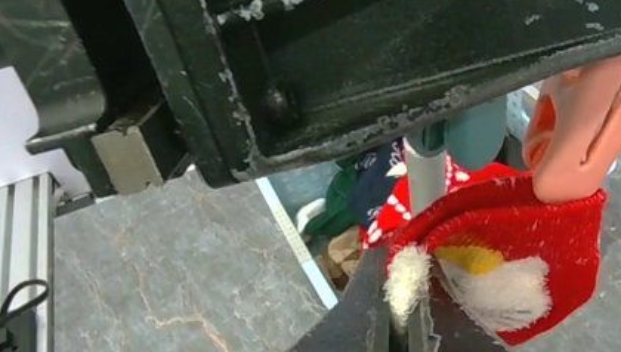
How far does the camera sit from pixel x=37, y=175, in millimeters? Roughly 850 mm.
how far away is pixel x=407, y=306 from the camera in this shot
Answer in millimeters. Maybe 103 mm.
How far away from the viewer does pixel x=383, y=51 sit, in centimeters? It's 9.4 cm away.
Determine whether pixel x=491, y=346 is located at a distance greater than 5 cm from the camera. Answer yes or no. Yes.
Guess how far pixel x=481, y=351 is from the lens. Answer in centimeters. 8.3 cm, roughly.
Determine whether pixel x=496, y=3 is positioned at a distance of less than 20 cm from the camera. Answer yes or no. Yes.
